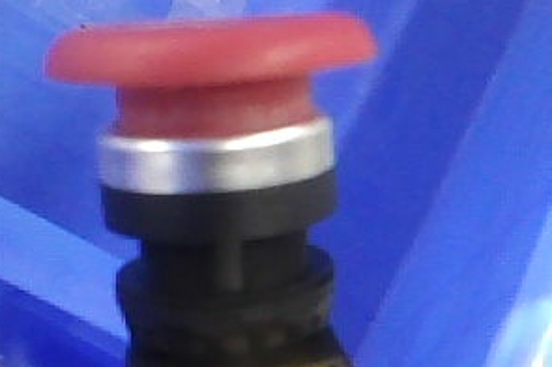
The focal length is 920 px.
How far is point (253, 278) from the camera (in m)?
0.11
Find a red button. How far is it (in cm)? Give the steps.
Pixel: (191, 77)
Endpoints: (208, 21), (214, 135)
Size in the image = sqrt((214 - 208)^2 + (135 - 21)^2) = 114 px
True size ≈ 1.2 cm
Depth = focal length * true size / size in the image = 920 * 1.2 / 114 = 9.7 cm
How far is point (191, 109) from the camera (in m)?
0.11
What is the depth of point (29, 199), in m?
0.38
